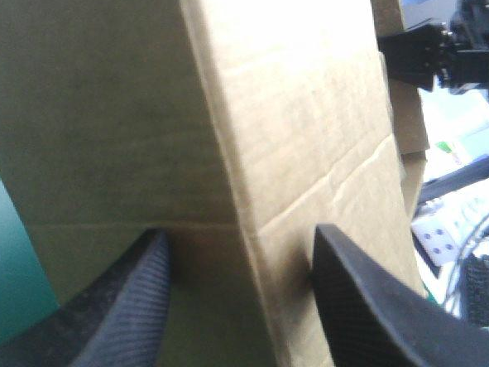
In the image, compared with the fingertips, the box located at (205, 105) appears higher.
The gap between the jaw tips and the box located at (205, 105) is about 2 inches.
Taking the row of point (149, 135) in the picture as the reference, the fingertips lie below it.
